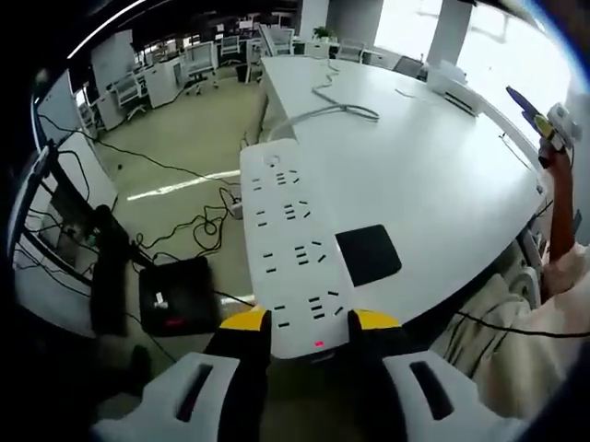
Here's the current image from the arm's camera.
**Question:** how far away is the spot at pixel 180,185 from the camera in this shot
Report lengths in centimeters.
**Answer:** Somewhere near 115.4 centimeters.

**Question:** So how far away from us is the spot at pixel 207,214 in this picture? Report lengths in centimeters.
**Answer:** Close to 104.5 centimeters.

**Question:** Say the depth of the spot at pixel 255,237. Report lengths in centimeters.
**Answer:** I'd say 15.7 centimeters.

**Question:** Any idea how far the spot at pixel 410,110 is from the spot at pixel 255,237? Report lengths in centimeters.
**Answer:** Straight line: 53.7 centimeters.

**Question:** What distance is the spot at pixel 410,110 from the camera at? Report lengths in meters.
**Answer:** I'd estimate 0.423 meters.

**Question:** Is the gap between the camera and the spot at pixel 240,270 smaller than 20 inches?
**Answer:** no

